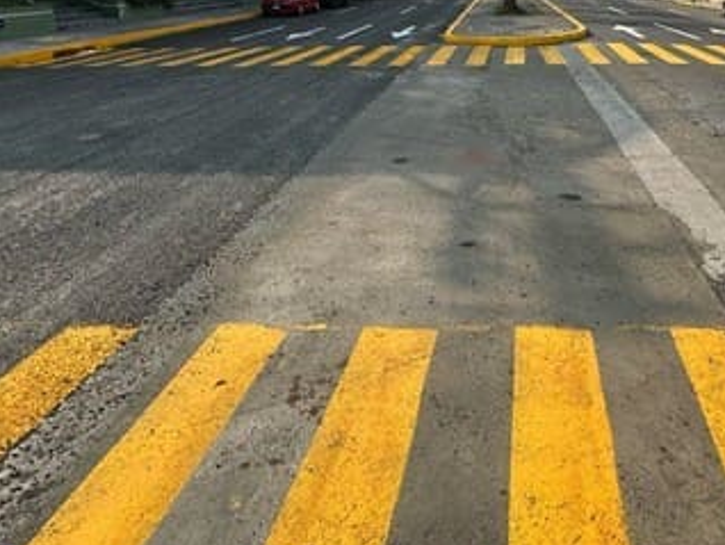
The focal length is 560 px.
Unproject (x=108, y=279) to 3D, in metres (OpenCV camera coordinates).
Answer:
(-1.59, -0.01, 4.19)

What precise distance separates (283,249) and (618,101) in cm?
607

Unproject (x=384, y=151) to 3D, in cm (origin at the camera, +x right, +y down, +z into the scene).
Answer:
(29, -138, 627)

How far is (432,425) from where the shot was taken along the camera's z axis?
2.60 meters

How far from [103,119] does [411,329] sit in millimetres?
6911

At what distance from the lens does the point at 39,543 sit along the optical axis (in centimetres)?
239

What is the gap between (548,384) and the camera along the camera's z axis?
2697 millimetres

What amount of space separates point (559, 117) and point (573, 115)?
25 cm

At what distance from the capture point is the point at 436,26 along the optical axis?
19.5 meters

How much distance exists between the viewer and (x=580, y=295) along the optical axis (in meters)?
3.35

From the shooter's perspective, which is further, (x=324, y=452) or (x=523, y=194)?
(x=523, y=194)

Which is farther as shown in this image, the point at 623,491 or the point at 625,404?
the point at 625,404

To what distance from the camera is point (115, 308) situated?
151 inches

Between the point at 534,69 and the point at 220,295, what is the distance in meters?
9.00

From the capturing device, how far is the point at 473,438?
2489 millimetres

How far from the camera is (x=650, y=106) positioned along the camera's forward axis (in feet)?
24.3

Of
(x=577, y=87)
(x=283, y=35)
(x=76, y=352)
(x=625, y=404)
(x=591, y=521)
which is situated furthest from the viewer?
(x=283, y=35)

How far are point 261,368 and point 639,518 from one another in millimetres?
1891

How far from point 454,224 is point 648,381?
2.12 metres

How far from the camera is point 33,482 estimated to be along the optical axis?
2682mm

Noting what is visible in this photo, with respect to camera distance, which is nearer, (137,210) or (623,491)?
(623,491)

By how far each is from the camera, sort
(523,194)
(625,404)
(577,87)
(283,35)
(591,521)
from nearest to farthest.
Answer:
(591,521) < (625,404) < (523,194) < (577,87) < (283,35)

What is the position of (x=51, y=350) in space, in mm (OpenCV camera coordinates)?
(-1578, 360, 3506)
